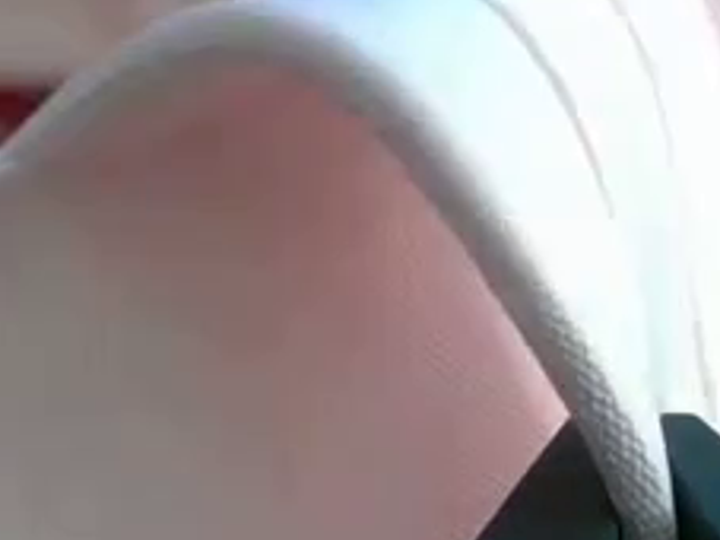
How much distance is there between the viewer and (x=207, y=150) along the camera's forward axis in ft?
0.418

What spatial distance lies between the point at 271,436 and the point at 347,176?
38mm

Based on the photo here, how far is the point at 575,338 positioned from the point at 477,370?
0.057 m

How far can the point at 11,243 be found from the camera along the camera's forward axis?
13.6 centimetres

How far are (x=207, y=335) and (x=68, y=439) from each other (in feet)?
0.077

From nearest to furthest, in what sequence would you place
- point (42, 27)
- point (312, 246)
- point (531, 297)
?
1. point (531, 297)
2. point (312, 246)
3. point (42, 27)

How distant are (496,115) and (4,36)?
329 millimetres

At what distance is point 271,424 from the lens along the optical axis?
14.4cm

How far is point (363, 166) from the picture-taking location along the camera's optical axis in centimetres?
13.0

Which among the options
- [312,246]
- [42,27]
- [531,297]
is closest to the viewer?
[531,297]

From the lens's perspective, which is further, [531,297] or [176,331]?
[176,331]

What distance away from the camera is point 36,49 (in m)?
0.390

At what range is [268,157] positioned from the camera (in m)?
0.128

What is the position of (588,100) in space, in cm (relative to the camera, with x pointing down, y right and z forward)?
(-1.9, 2.6, 11.5)

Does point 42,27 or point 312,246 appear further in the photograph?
point 42,27

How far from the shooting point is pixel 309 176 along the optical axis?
0.428 ft

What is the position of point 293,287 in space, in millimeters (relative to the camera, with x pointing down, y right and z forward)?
(2, -8, 138)

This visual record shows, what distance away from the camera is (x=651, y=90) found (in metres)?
0.132

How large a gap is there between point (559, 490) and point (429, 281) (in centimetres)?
5.8

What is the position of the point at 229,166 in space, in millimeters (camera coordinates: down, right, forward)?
(-12, -15, 130)

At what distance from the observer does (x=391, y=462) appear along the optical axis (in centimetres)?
14.3

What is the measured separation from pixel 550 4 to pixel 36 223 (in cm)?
6.9
